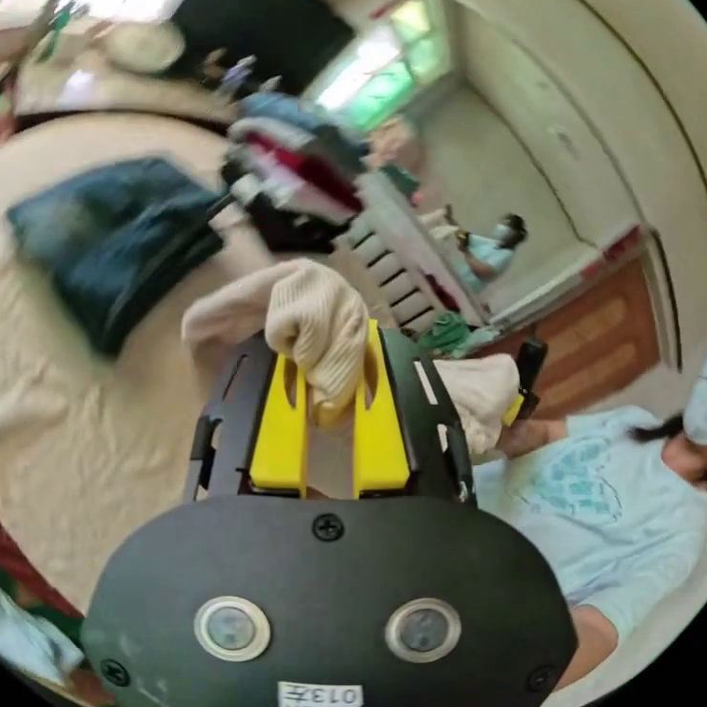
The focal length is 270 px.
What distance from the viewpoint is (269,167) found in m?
0.396

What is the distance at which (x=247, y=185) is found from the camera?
0.402 metres

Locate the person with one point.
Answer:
(624, 501)

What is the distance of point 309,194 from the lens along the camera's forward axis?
0.428 metres

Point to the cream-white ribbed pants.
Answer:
(309,317)

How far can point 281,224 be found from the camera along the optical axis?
438 mm

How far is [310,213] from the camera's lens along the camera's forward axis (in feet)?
1.497

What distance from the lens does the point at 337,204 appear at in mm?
497

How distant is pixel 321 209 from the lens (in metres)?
0.469
